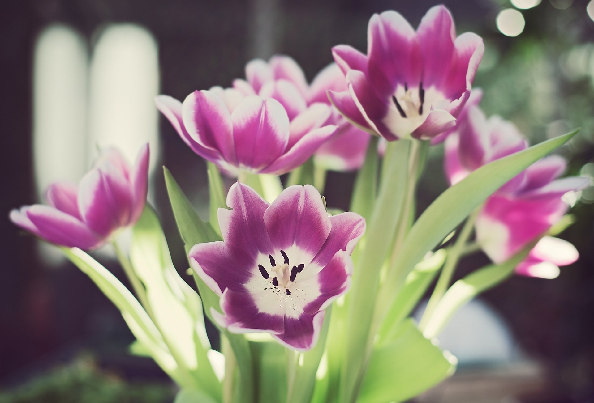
Input: How far off is the tulip at (278, 263) from whoever took this picture? (Unit: inches) Reply in plain English.
Output: Looks like 13.7 in.
Input: More than 32 in between the camera and the green leaf at (458, 210)? Return a boolean.
Output: False
Input: What is the distance between the camera and the tulip blossom facing camera at (247, 130)? (Unit: inches) Reply in plain English.
Output: Maybe 14.0 in.
Input: Which is farther out, the pink tulip at (408, 75) or pixel (325, 155)? Reply in plain English.
Output: Pixel (325, 155), by depth.
Input: Seen from the camera, which is farther off, pixel (221, 259) or pixel (156, 289)? Reply in plain English.
Output: Pixel (156, 289) is more distant.
Input: Estimate the distance between the camera and pixel (152, 327). (Unit: inches) Reply in plain English.
Output: Roughly 16.4 in from the viewpoint.
Input: how far away is the green leaf at (458, 210) from the tulip blossom facing camera at (247, 130)
(Unit: inches) Reply in plain English.
Output: The distance is about 4.2 in.
Input: Let me check the distance from the pink tulip at (408, 75) to the tulip at (278, 263). (Unit: inches) Reply in plain English.
Output: I get 4.5 in.
